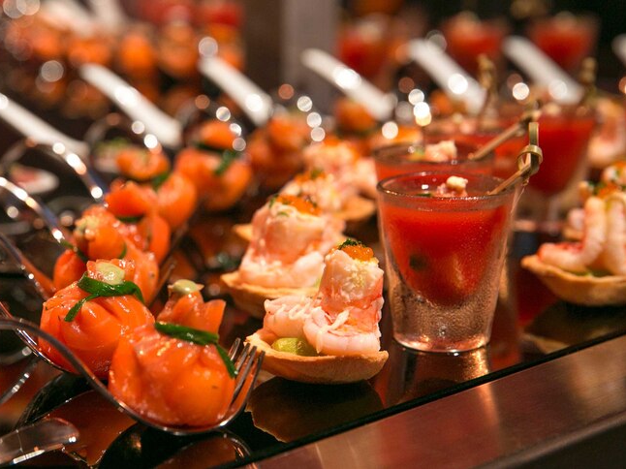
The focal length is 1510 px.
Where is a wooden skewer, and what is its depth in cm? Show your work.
Pixel: (524, 161)
Edges: (495, 194), (538, 123)
Size in pixels = sqrt((538 - 495)**2 + (194 - 123)**2) = 83 px
True size ~ 2.7 cm
Distance = focal length * true size / size in pixels = 1510 * 2.7 / 83 = 49.1 cm
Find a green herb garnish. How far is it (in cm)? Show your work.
Pixel: (197, 340)
Edges: (156, 322), (236, 374)
Size in pixels = sqrt((236 - 156)**2 + (374 - 322)**2) = 95 px
True size ~ 2.8 cm
Distance = focal length * true size / size in pixels = 1510 * 2.8 / 95 = 44.5 cm
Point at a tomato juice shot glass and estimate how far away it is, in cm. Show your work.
Pixel: (443, 258)
Edges: (441, 351), (445, 172)
Size in pixels = sqrt((445 - 441)**2 + (351 - 172)**2) = 179 px
True size ~ 6.0 cm
Distance = focal length * true size / size in pixels = 1510 * 6.0 / 179 = 50.6 cm
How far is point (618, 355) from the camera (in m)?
0.516
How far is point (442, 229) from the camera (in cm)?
49.9
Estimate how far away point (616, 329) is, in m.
0.541
